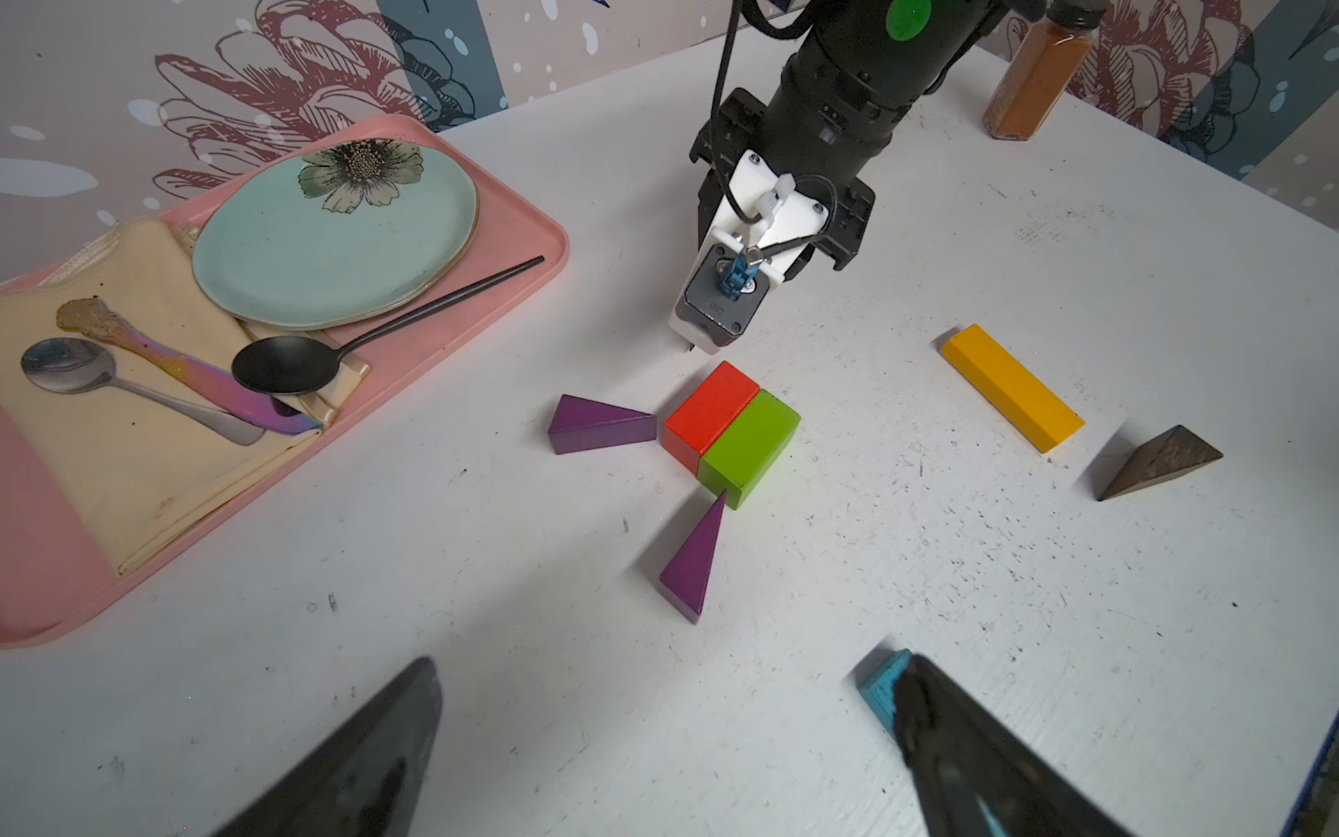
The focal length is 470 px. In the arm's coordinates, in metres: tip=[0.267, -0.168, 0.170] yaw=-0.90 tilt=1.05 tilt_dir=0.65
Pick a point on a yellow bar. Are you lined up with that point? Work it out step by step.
Yellow bar: pixel (1011, 388)
Where the gripper would land, going straight down: (656, 713)
Offset right in the picture ~ 0.236 m
Offset up in the picture ~ 0.172 m
Picture right, in the arm's axes = (cos(yaw), sin(yaw)) = (cos(-0.90), sin(-0.90)) = (0.622, -0.783)
Picture up, in the arm's axes = (-sin(yaw), cos(yaw)) = (0.783, 0.622)
Move = offset right * picture right + offset up * picture up = 0.236 * (0.622, -0.783) + 0.172 * (0.783, 0.622) = (0.281, -0.078) m
Target = tip + move = (0.267, -0.168) + (0.281, -0.078) = (0.548, -0.246) m
Length of the move = sqrt(0.281**2 + (-0.078)**2) = 0.292 m
Lined up (within 0.02 m)? 0.292 >= 0.02, so no
